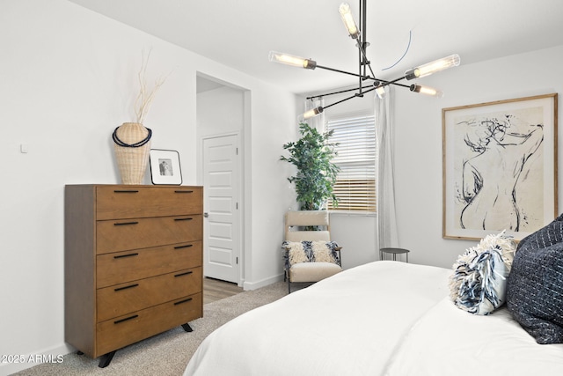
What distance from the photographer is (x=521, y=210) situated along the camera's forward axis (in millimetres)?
3621

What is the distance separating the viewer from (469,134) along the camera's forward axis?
3912 millimetres

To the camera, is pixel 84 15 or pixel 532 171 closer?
pixel 84 15

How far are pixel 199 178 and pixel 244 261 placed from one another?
1423 millimetres

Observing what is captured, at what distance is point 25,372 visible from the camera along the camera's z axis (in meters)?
2.43

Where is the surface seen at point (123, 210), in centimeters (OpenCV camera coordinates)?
(-118, 16, 262)

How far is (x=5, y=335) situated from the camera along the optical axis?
240cm

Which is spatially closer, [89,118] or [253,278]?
[89,118]

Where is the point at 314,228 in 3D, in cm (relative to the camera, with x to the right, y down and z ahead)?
(45, 55, 482)

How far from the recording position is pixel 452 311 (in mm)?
1470

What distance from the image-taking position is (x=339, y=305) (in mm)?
1616

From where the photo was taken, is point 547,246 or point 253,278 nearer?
point 547,246

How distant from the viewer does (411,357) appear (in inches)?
44.3

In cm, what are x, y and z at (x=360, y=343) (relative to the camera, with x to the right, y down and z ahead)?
(28, 55, 125)

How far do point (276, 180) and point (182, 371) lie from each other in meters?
2.84

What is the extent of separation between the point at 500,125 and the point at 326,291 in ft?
9.92

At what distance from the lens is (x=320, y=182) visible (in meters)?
4.68

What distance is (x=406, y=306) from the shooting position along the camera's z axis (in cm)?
162

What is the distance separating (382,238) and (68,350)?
3.45 metres

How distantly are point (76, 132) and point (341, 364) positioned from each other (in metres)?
2.64

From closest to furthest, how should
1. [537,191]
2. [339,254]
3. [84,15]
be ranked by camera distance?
[84,15]
[537,191]
[339,254]

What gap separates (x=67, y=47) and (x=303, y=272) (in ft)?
10.1

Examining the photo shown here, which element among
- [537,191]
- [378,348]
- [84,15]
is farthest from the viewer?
[537,191]
